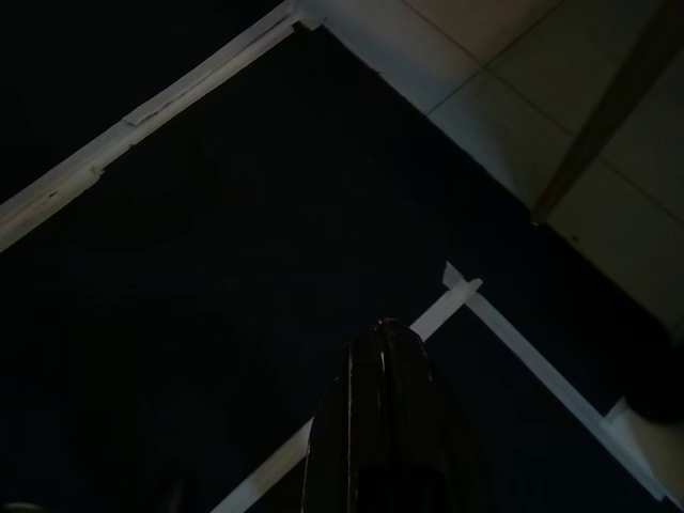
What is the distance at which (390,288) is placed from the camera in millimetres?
674

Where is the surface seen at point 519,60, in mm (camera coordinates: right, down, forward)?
(340, -365, 822)

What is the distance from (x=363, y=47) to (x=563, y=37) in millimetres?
390

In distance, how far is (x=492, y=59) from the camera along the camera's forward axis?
823 millimetres

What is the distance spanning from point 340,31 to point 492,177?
1.337ft

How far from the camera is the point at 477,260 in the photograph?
2.262ft

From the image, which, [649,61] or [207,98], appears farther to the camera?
[207,98]

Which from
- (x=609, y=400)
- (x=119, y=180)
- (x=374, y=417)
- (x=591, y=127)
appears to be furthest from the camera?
(x=119, y=180)

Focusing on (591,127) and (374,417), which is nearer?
(374,417)

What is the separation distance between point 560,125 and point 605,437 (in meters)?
0.521

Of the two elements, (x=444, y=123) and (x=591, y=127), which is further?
(x=444, y=123)

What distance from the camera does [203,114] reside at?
2.526 ft

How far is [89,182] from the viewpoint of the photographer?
0.719 metres

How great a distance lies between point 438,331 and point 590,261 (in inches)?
10.98

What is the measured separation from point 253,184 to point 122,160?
228 mm

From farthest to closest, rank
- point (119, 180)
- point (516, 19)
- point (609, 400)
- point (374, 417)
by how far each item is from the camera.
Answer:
point (516, 19), point (119, 180), point (609, 400), point (374, 417)

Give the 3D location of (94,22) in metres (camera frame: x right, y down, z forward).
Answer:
(-0.472, -0.436, 0.822)

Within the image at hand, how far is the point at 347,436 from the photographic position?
0.073 meters

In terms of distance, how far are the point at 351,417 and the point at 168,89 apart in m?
0.839

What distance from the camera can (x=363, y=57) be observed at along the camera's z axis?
0.820 metres

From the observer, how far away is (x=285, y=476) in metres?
0.598

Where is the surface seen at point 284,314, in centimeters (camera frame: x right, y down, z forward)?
(-8.7, 9.7, 66.1)

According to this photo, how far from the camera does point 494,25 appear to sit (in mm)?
846
